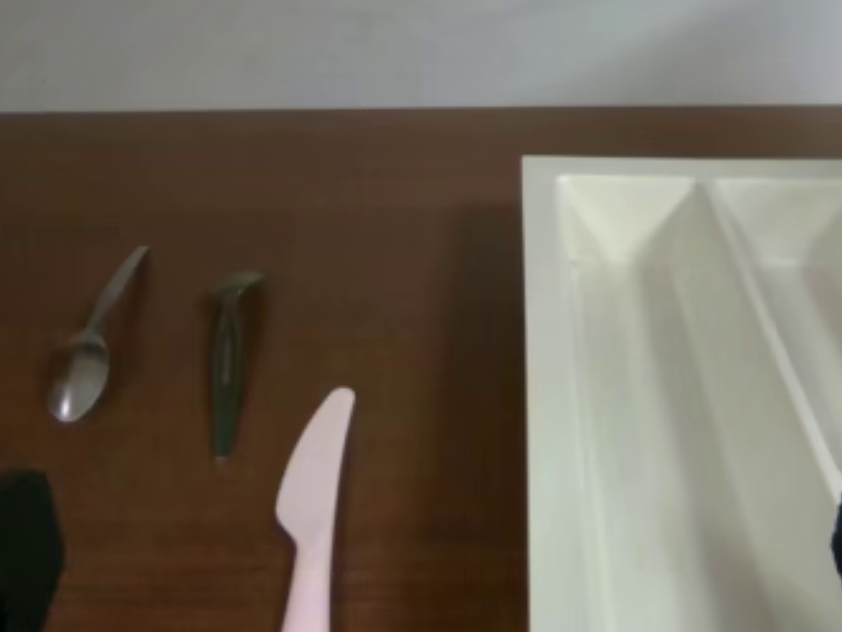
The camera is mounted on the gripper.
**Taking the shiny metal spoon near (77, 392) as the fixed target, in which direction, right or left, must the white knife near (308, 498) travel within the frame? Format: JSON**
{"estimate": "left"}

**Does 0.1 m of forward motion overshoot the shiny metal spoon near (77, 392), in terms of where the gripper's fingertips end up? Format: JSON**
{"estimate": false}

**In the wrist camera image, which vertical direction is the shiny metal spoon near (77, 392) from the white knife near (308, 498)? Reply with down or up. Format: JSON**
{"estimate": "up"}

